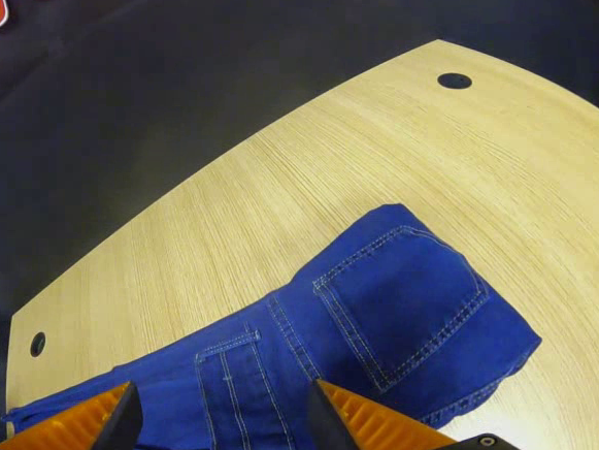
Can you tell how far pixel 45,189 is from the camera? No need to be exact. About 0.36m.
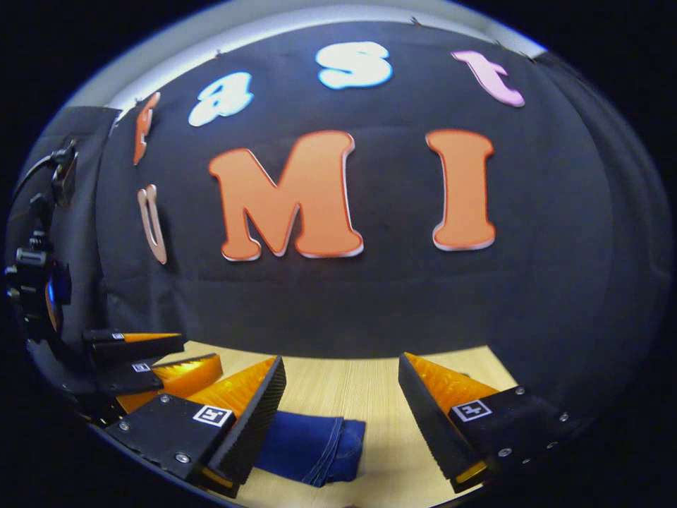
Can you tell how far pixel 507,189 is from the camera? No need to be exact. About 0.41m.
